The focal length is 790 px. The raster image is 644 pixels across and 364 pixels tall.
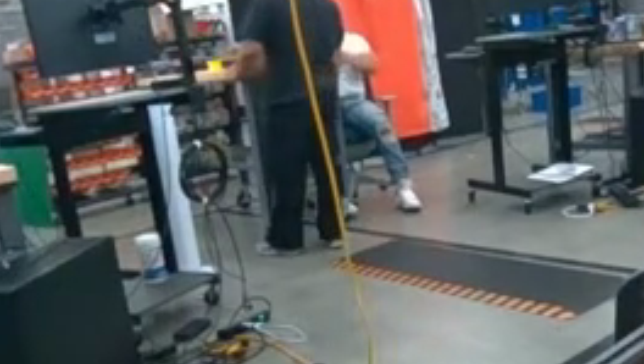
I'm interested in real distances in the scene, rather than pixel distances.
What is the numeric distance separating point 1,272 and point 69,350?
1.032 ft

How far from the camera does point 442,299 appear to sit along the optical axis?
121.90 inches

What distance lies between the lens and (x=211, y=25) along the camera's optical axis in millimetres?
5223

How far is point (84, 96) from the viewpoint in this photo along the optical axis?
118.49 inches

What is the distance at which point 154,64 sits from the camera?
10.467ft

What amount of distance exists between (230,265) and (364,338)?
1.39m

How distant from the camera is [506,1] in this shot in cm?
363.2

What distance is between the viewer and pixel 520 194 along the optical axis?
13.357ft

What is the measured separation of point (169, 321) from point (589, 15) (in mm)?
2311

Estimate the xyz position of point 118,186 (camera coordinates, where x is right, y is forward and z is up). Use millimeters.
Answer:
(-1052, 4139, -35)

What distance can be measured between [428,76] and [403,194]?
35.12 inches

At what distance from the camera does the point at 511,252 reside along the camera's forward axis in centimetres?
349.7

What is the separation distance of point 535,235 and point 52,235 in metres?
2.13

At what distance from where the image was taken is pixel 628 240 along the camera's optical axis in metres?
3.30

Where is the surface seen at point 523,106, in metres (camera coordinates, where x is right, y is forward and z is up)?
(1.309, 5.189, 0.478)

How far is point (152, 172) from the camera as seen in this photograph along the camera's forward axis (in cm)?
346.4

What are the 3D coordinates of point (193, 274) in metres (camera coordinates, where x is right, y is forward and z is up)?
(-0.555, 3.432, -0.409)

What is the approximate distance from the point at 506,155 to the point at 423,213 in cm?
74.5
